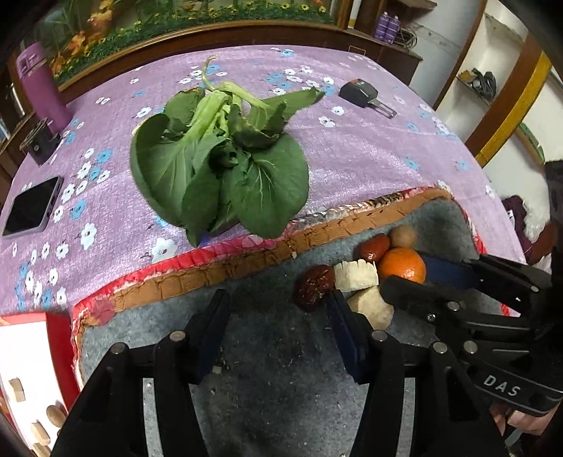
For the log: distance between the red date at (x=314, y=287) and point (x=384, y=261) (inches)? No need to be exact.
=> 2 in.
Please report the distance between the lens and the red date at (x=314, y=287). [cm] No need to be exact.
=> 12 cm.
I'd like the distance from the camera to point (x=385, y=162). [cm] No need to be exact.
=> 20 cm.
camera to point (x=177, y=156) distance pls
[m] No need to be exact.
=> 0.12 m.
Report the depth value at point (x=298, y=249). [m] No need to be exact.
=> 0.14 m.
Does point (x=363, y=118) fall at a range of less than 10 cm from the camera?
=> No.
